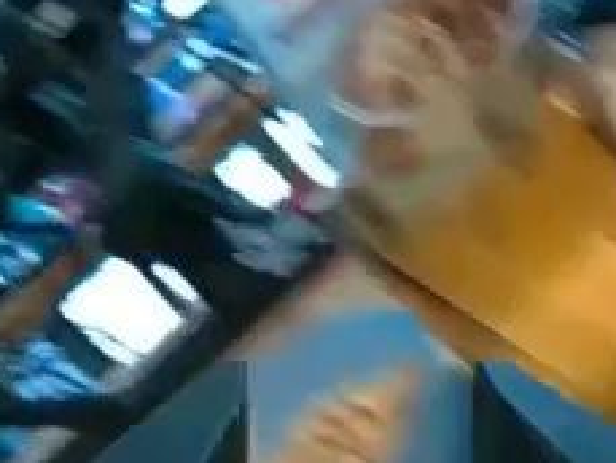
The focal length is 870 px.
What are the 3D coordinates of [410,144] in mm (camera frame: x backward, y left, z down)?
(-302, -35, -30)

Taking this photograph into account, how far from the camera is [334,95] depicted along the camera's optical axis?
66.0 cm

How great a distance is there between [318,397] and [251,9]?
0.305 m

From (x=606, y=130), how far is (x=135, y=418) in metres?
0.613

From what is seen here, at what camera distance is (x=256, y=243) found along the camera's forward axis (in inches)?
30.18

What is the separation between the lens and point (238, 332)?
0.754 metres

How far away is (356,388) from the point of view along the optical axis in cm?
45.2

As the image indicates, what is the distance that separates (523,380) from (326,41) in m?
0.577

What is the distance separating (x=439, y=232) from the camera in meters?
0.237

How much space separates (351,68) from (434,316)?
428 mm

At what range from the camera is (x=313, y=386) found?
1.557 feet

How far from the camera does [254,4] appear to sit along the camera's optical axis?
64.1 cm

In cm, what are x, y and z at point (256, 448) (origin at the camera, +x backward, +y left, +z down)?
(-48.3, 2.9, 12.1)

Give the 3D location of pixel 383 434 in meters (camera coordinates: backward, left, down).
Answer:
(-0.403, -0.035, 0.094)

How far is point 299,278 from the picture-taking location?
2.538ft

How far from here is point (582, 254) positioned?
24.2 cm
